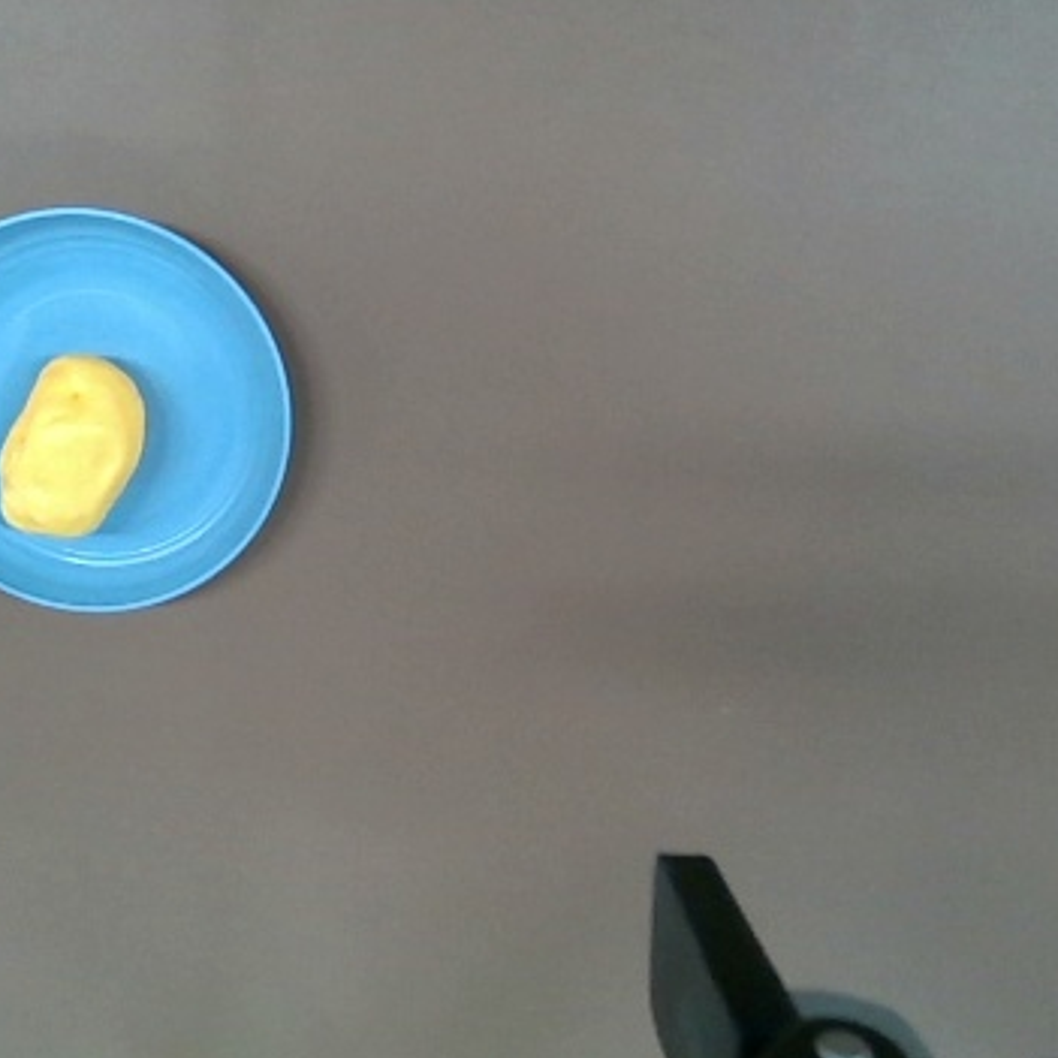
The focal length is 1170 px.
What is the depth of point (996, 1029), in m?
0.671
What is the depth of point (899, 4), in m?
0.541
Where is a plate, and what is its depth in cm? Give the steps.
Pixel: (40, 284)
Edge pixels: (85, 209), (85, 610)
Size in pixels = 610 − 209 = 401 px
True size ≈ 19.9 cm
Depth = focal length × true size ÷ size in pixels = 1170 × 19.9 ÷ 401 = 58.1 cm
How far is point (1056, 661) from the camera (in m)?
0.618
